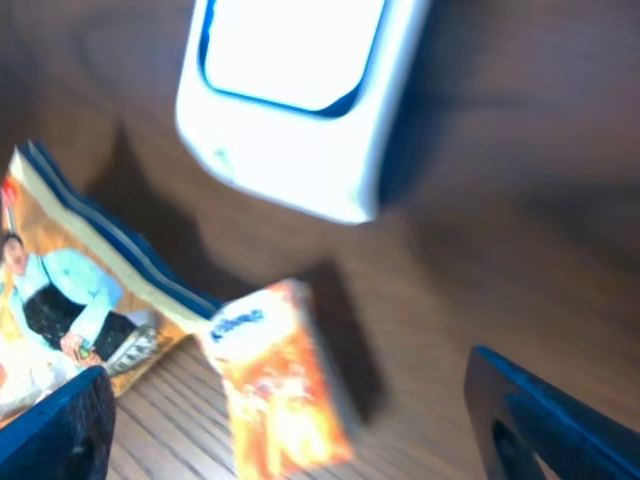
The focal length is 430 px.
I need the approach-axis distance from the fingertips to the snack bag @ (288, 400). (in m)

0.055 m

What planar move lines the claw up with the snack bag @ (288, 400), no forward motion? (in m)

right 0.004 m; down 0.056 m

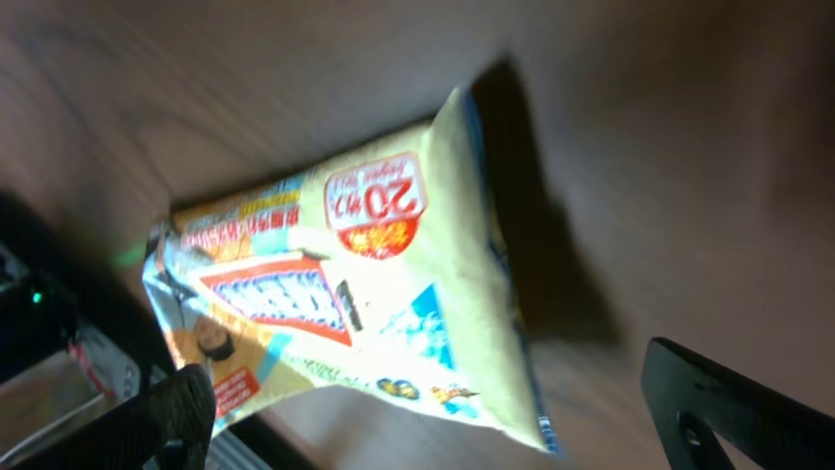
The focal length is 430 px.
I need the approach-axis distance from the fingertips to the snack bag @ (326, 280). (in m)

0.076 m

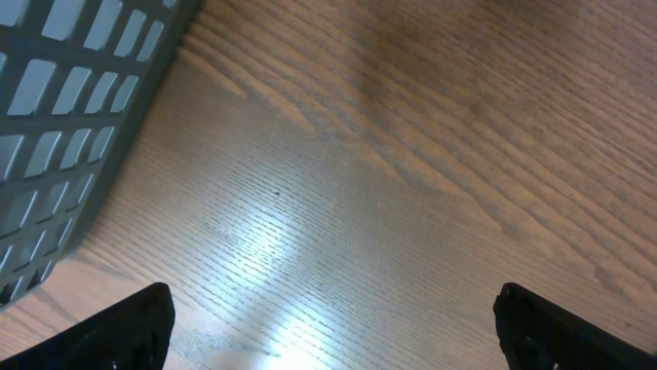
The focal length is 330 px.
I need the approach-axis distance from the fingertips to the grey slatted plastic basket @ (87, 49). (in m)

0.095 m

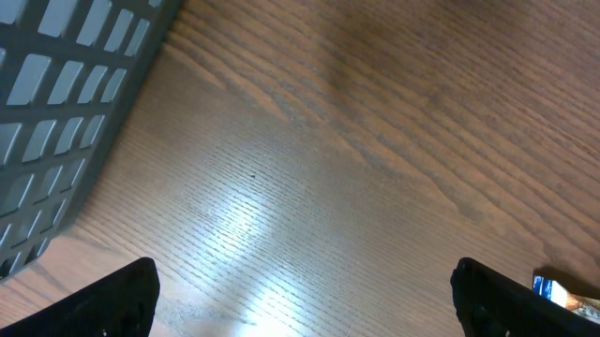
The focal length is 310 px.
I need the approach-axis distance from the fingertips to the grey slatted plastic basket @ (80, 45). (in m)

0.095 m

